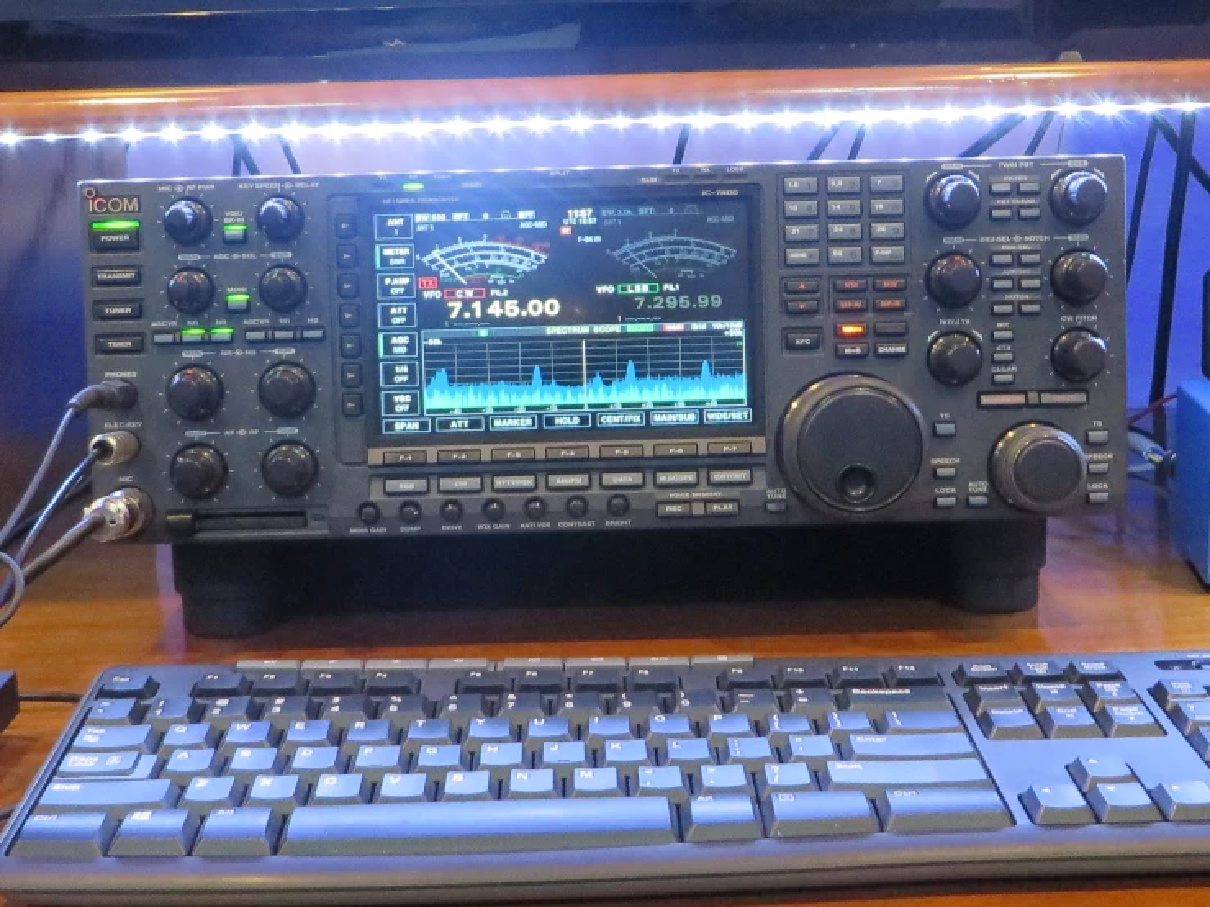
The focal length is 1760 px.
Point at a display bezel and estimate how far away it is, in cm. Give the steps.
Pixel: (564, 198)
Endpoints: (364, 326), (763, 300)
Size in pixels = sqrt((763 - 364)^2 + (326 - 300)^2) = 400 px
Real size: about 15.8 cm
Distance = focal length * real size / size in pixels = 1760 * 15.8 / 400 = 69.5 cm
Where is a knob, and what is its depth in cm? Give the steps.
Pixel: (850, 444)
Endpoints: (780, 455), (922, 434)
Size in pixels = sqrt((922 - 780)^2 + (455 - 434)^2) = 144 px
Real size: about 5.6 cm
Distance = focal length * real size / size in pixels = 1760 * 5.6 / 144 = 68.4 cm
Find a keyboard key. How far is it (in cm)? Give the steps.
Pixel: (477, 827)
Endpoints: (287, 834), (670, 821)
Size in pixels = sqrt((670 - 287)^2 + (834 - 821)^2) = 383 px
Real size: about 12.0 cm
Distance = focal length * real size / size in pixels = 1760 * 12.0 / 383 = 55.1 cm
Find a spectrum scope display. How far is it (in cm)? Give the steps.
Pixel: (564, 313)
Endpoints: (377, 320), (753, 303)
Size in pixels = sqrt((753 - 377)^2 + (320 - 303)^2) = 376 px
Real size: about 14.9 cm
Distance = focal length * real size / size in pixels = 1760 * 14.9 / 376 = 69.7 cm
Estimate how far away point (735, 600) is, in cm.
74.6
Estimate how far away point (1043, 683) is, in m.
0.62
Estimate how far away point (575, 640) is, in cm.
71.1
